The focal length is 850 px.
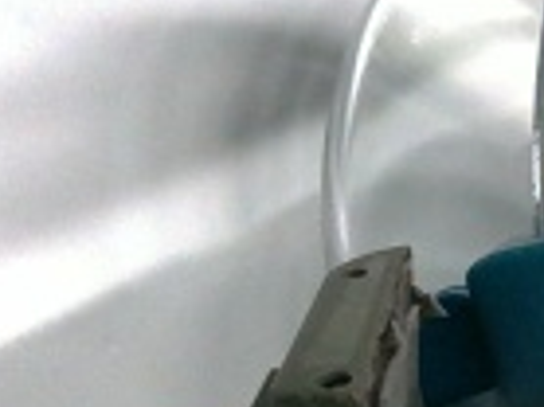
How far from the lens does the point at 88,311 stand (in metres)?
0.15

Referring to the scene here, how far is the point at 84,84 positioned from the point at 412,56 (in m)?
0.09

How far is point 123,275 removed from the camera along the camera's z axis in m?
0.16

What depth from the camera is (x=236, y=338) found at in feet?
0.53

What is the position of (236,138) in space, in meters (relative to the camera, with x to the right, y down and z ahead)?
(-0.006, -0.013, 0.184)

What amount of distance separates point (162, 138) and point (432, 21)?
0.09 metres

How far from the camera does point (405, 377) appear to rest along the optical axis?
0.283ft

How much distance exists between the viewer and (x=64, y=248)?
0.511 ft

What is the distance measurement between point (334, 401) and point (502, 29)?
20.1 cm

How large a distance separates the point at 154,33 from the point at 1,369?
0.08 m

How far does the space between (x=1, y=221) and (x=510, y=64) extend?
0.15 metres

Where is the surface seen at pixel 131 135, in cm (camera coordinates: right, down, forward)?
(-2.5, -1.2, 17.3)

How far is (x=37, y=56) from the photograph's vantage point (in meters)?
0.17

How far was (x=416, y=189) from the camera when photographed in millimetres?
199

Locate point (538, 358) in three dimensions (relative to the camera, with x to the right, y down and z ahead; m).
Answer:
(0.028, 0.016, 0.087)

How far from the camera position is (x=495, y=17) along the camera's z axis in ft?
0.82

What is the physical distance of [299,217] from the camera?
18.2 cm
